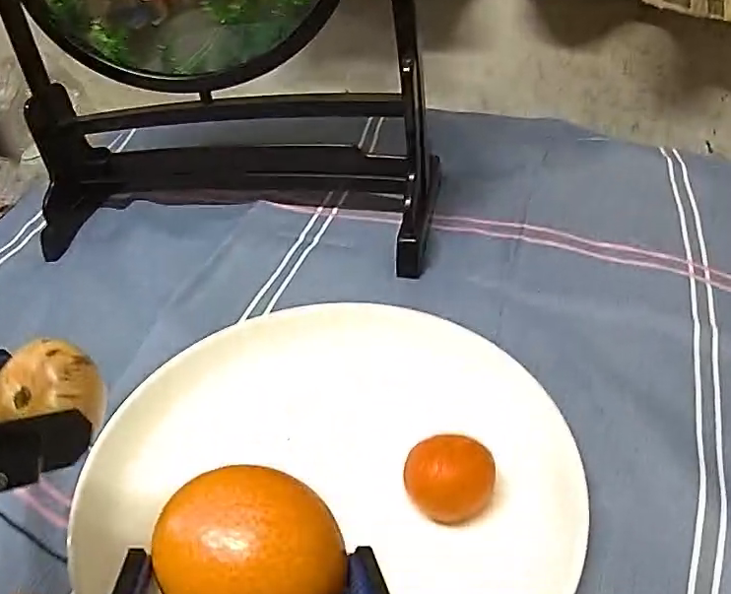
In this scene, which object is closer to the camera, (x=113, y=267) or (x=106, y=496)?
(x=106, y=496)

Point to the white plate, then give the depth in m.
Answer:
(519, 400), 0.311 m

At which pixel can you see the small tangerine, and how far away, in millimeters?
[450,479], 265 millimeters

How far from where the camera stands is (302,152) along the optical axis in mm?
492

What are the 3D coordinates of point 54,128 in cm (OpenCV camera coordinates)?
(-28.5, -17.4, 51.1)

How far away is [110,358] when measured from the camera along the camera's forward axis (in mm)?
397

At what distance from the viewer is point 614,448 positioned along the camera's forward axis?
304 mm

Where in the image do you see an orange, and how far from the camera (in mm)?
(250,558), 98 mm

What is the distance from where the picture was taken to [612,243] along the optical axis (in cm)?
43.5

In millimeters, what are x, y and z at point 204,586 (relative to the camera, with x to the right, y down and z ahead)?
(-28, 51, 96)

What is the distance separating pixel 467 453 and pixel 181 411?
0.167 metres

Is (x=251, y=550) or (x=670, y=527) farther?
(x=670, y=527)

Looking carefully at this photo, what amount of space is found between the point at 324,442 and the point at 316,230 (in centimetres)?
22.5

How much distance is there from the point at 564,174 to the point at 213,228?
1.024 ft

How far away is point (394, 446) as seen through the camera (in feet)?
1.047

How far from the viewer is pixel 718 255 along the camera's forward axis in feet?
1.349

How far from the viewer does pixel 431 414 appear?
331 millimetres

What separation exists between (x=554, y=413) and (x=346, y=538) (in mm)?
123

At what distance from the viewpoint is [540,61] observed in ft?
3.261

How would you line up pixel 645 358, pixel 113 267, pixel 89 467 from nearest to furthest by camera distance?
1. pixel 89 467
2. pixel 645 358
3. pixel 113 267
